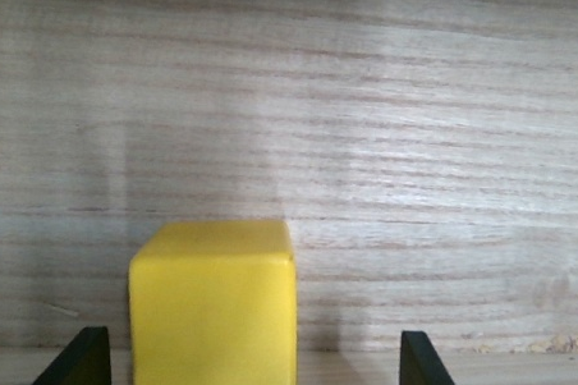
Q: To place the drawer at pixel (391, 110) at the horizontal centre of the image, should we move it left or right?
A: left
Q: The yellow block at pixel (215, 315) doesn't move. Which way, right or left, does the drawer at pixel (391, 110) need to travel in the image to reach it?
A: left
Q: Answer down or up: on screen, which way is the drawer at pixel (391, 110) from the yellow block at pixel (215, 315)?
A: up
